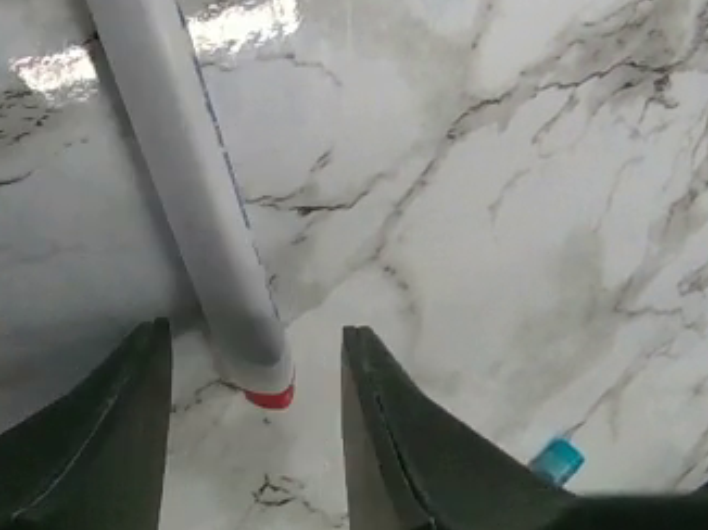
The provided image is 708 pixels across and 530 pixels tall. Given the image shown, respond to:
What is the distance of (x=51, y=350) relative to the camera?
140 millimetres

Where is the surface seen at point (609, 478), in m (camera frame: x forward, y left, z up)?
(0.295, -0.086, -0.072)

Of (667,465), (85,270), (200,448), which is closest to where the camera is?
(85,270)

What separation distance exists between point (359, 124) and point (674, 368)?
0.18 m

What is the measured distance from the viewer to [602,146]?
213 millimetres

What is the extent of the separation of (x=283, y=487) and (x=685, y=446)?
0.626ft

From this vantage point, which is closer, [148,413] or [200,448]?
[148,413]

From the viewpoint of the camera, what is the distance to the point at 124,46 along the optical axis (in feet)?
0.39

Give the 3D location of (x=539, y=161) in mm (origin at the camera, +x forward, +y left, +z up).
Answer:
(200, -43, 24)

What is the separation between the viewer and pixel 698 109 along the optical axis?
233 millimetres

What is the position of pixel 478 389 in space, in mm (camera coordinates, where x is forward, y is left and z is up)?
(224, -32, -32)

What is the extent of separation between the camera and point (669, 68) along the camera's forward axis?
217 millimetres

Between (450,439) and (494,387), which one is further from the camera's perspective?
(494,387)

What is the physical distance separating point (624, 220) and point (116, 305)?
0.475 ft

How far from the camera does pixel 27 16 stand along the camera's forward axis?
11.6cm

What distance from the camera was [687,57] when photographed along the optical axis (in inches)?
8.67

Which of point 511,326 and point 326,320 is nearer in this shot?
point 326,320

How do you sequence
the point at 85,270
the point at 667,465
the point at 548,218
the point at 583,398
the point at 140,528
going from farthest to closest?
the point at 667,465, the point at 583,398, the point at 548,218, the point at 85,270, the point at 140,528

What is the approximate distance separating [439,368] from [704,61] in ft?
0.35

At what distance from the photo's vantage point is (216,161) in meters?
0.13

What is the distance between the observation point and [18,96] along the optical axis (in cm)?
11.9

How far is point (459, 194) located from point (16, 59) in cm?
10.1

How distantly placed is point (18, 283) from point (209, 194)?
3.3 centimetres
